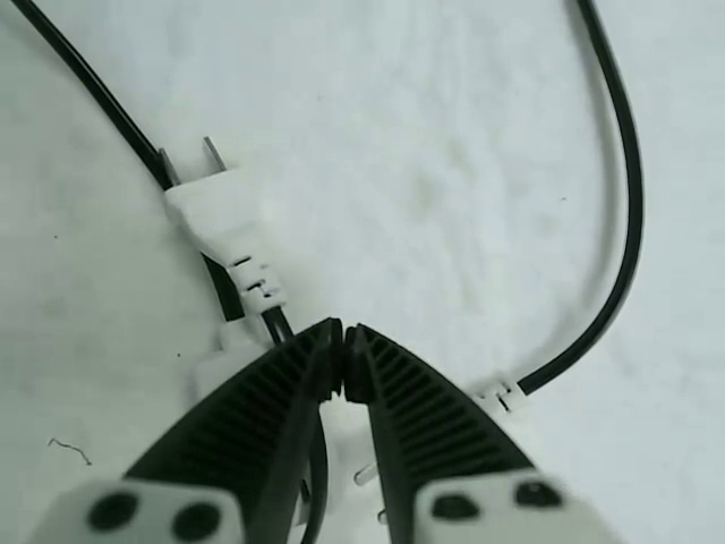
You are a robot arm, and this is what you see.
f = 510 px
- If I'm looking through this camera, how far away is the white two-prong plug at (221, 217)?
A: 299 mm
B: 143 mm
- B: 143 mm
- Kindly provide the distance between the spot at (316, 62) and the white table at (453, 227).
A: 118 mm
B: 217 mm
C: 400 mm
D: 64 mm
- D: 64 mm
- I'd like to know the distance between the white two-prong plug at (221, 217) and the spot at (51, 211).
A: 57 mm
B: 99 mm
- A: 57 mm
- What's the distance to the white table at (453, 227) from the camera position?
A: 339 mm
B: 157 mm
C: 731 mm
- B: 157 mm
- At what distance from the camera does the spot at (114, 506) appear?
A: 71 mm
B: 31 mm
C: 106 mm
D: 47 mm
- A: 71 mm
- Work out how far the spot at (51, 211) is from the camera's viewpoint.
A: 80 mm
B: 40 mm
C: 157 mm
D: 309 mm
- C: 157 mm
